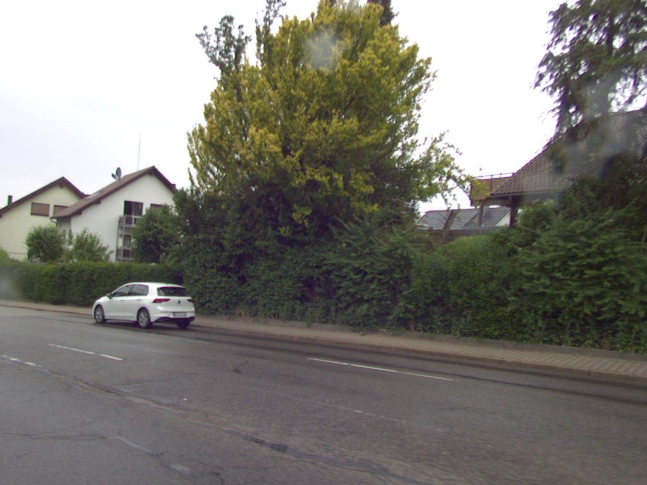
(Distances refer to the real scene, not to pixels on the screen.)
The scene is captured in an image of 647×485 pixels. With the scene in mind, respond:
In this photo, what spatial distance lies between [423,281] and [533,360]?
3990mm

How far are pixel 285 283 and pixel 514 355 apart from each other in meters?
8.28

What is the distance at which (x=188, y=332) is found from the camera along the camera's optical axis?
15.1 metres

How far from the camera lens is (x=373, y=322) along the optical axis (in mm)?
15652

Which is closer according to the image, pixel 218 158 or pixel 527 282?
pixel 527 282

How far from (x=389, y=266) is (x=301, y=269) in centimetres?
351

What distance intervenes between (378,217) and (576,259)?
5829mm

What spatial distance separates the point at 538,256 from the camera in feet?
43.8

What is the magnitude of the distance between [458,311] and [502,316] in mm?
1145

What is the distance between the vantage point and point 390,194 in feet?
61.1

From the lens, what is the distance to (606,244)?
41.6 feet

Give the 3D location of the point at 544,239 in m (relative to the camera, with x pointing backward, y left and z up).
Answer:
(-12.92, -5.03, 0.06)

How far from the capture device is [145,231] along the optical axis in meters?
37.5

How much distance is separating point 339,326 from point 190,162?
9174 mm

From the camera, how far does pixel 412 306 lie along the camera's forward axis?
14858 millimetres

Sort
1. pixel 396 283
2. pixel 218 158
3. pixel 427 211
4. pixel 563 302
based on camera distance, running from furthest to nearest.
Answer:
pixel 218 158, pixel 427 211, pixel 396 283, pixel 563 302

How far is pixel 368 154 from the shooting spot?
16663mm

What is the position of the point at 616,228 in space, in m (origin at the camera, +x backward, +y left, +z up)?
(-12.87, -6.53, 0.30)

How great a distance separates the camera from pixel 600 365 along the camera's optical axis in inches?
430

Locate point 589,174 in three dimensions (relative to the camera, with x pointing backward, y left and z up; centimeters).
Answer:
(-1355, -626, 157)

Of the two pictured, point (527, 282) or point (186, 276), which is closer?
point (527, 282)

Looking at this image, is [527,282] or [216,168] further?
[216,168]

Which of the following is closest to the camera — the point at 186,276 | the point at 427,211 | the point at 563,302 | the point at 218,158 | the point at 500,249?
the point at 563,302
